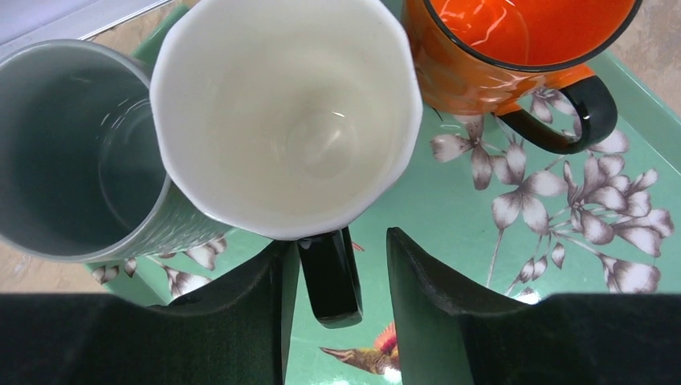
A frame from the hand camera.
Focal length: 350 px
- To have a horizontal scan of the image reach the orange mug at (497,48) before the grey mug at (95,208), should it begin at the right or left edge? Answer in JSON.
- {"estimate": "right"}
- If a detector's box slid from the orange mug at (497,48) onto the grey mug at (95,208) by mistake, did it slide right or left? Answer in JSON.
- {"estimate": "left"}
- If the robot turned its wrist camera as little as possible so that the green floral tray at (547,224) ended up dead centre, would it turn left or right? Answer in JSON.
- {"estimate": "right"}
